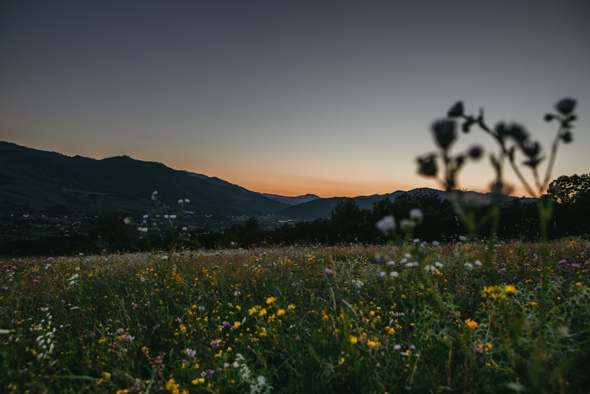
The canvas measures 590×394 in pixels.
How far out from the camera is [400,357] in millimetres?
2649

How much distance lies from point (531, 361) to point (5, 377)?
12.9 ft

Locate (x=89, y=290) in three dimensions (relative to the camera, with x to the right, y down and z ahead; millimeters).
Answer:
(-3853, 1768, 5441)

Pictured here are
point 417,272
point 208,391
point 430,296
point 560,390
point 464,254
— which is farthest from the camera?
point 464,254

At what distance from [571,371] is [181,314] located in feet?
14.0

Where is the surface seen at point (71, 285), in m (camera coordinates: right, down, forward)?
(-4.21, 1.68, 5.47)

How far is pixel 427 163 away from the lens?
1613mm

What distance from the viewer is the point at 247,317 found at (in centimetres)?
403

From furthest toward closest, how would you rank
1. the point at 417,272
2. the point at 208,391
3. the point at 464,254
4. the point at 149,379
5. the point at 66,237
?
the point at 66,237 → the point at 464,254 → the point at 417,272 → the point at 149,379 → the point at 208,391

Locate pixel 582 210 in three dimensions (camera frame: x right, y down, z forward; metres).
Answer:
(21.37, 1.01, 21.93)

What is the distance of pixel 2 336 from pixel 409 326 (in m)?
4.70

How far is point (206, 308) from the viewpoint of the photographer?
440 cm

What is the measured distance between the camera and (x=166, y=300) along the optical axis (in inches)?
163

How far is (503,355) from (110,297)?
18.1 ft

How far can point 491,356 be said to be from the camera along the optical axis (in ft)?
8.23

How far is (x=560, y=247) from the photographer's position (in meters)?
7.52

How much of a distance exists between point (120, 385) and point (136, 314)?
4.83 ft

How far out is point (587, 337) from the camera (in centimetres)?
214

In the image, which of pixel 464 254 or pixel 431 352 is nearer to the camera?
pixel 431 352

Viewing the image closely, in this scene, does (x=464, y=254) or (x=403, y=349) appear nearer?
(x=403, y=349)

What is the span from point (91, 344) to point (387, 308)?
3.86 meters

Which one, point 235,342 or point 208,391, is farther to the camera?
point 235,342

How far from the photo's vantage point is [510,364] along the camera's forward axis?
88.1 inches
